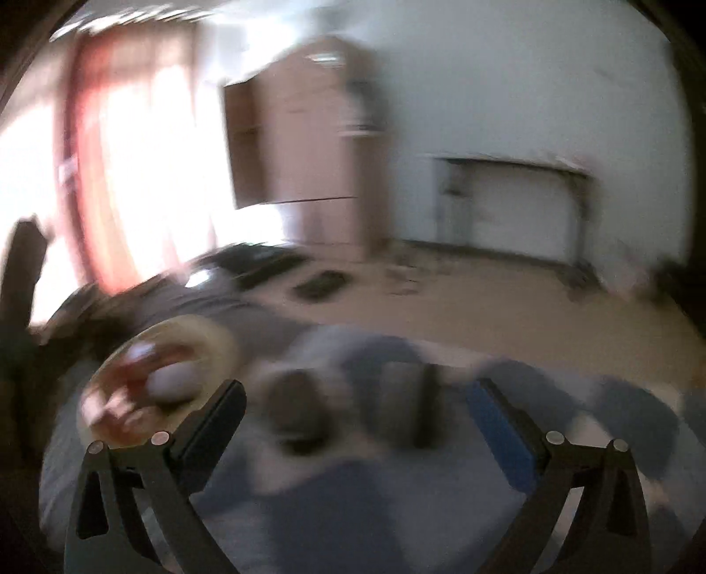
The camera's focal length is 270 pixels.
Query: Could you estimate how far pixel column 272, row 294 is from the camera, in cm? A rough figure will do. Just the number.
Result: 169
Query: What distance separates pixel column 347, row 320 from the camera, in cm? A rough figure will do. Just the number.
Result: 137
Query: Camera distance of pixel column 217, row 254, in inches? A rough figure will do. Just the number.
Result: 83
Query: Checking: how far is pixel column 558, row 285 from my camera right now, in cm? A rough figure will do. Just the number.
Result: 147
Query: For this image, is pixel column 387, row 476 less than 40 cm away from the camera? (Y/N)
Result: Y.
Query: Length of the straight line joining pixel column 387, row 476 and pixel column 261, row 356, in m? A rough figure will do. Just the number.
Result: 0.22
